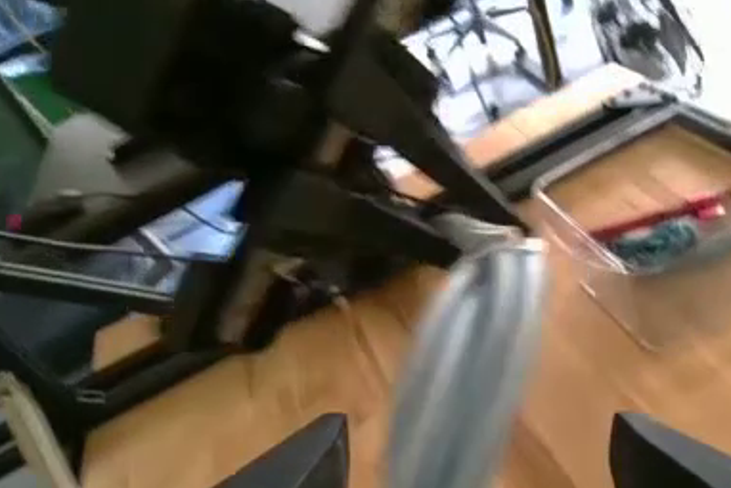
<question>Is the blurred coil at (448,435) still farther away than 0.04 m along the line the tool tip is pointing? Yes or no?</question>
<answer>No.</answer>
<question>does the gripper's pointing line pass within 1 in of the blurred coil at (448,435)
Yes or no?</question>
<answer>Yes.</answer>
